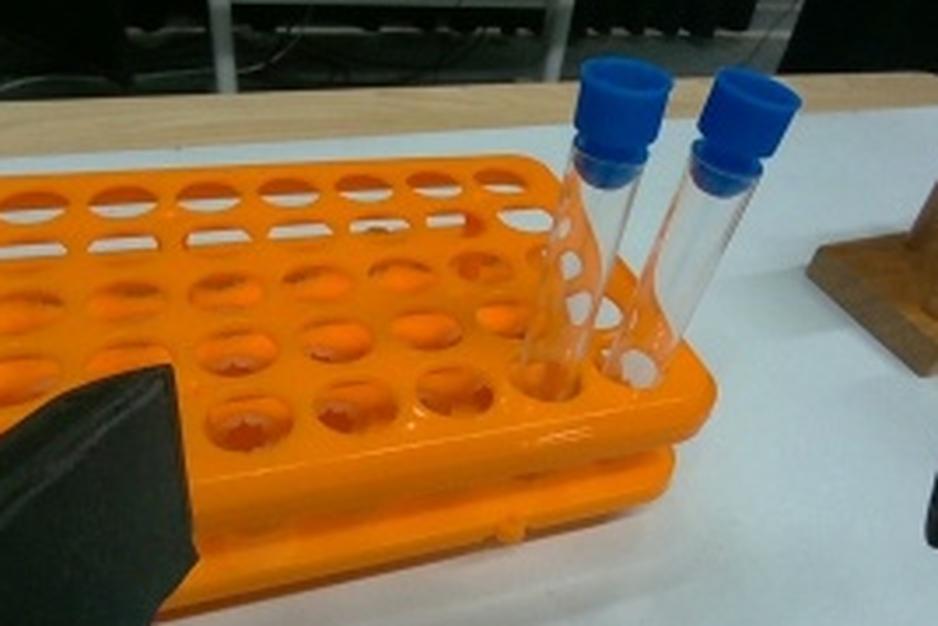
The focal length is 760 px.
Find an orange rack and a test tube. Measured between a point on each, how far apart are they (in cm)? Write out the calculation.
Orange rack: at (323, 285), depth ~ 19.9 cm
Test tube: at (750, 106), depth ~ 13.4 cm
Offset across the image ~ 9.3 cm
Depth offset = 19.9 - 13.4 = 6.5 cm
Straight-line distance = sqrt(offset across the image**2 + depth offset**2) = sqrt(9.3**2 + 6.5**2) = 11.3 cm
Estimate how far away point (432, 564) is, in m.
0.20
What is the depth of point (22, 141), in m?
0.35
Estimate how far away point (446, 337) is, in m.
0.19
